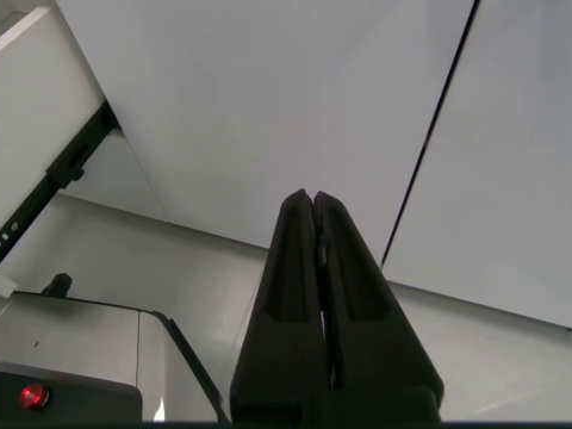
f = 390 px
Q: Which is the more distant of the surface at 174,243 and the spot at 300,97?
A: surface at 174,243
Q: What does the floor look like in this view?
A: Plain, smooth and pale grey
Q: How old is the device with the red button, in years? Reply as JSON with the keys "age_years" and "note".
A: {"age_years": null, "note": "The photo can't show how old it is."}
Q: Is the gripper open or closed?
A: Closed
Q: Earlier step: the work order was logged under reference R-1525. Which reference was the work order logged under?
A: The work order was logged under reference R-1525.
